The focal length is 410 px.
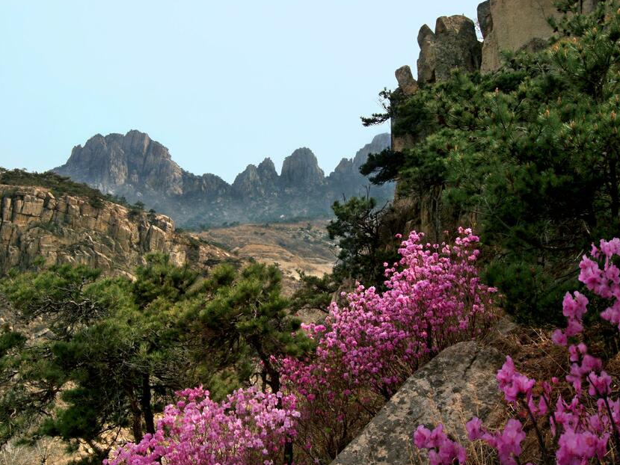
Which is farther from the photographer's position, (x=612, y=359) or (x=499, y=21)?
(x=499, y=21)

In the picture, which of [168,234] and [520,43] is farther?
[168,234]

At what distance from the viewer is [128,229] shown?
47.2m

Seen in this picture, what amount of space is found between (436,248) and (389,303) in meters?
1.16

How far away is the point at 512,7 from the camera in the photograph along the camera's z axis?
843 inches

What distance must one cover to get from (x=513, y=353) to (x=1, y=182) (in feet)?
183

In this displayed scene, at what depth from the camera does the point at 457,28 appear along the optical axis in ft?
93.0

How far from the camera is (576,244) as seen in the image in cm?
390

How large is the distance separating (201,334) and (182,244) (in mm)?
49540

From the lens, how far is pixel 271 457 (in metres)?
5.56

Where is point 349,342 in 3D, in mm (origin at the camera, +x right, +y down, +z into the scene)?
(541, 1516, 5608)

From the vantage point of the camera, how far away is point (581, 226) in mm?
4533

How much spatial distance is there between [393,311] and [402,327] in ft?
1.14

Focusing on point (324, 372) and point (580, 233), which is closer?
point (580, 233)

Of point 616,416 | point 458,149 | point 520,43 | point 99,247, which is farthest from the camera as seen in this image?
point 99,247

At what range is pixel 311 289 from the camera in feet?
71.5

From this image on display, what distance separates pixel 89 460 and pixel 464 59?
29072 mm

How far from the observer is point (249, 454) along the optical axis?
4762mm

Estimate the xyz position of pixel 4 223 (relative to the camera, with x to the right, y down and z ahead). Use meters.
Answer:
(-30.04, -0.84, 39.08)

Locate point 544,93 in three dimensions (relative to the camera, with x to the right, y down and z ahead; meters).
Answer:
(3.17, -1.87, 5.59)

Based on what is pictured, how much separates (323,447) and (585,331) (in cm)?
337

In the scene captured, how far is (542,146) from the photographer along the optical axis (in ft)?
12.7

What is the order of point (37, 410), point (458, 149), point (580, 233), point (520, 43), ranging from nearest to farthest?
point (580, 233)
point (458, 149)
point (37, 410)
point (520, 43)
